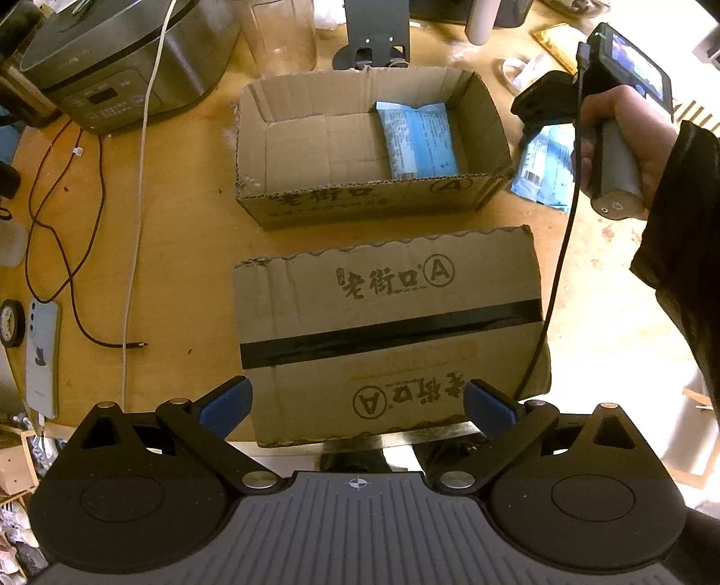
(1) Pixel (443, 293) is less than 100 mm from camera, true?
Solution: No
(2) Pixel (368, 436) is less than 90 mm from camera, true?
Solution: No
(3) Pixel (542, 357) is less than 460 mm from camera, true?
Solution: Yes
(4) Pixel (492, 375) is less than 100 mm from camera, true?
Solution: No
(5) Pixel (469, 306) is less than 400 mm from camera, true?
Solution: Yes
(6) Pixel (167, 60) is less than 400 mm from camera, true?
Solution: Yes
